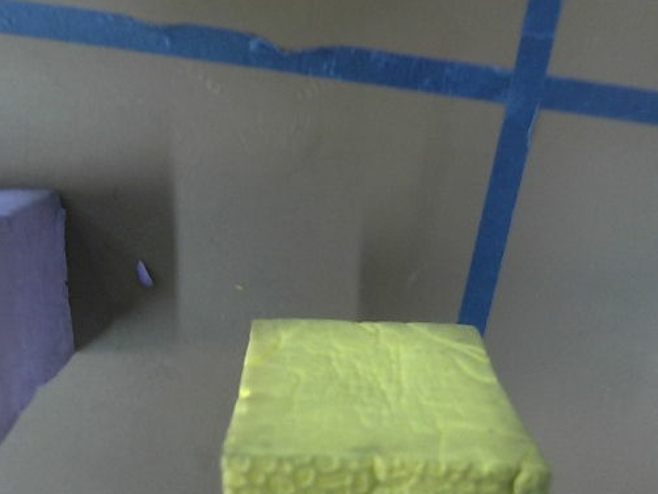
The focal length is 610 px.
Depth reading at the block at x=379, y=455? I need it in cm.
11.0 cm
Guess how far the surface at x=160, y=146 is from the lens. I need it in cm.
19.2 cm
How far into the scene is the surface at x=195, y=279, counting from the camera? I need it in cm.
20.4 cm
